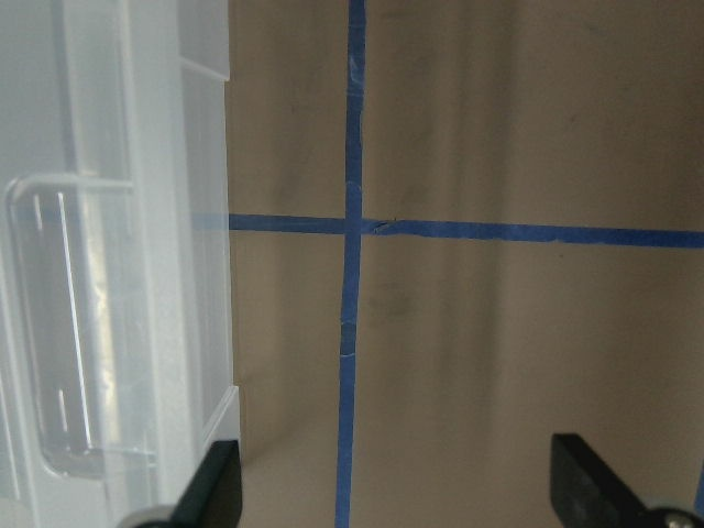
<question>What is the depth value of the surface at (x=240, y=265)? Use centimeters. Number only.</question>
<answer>32.0</answer>
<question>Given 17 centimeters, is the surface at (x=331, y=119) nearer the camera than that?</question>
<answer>no</answer>
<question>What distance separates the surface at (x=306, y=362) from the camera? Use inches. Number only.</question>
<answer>13.1</answer>
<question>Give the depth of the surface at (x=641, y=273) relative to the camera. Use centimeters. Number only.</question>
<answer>30.4</answer>
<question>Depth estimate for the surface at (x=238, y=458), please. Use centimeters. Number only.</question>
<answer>14.4</answer>
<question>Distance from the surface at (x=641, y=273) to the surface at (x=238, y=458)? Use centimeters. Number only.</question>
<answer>26.4</answer>
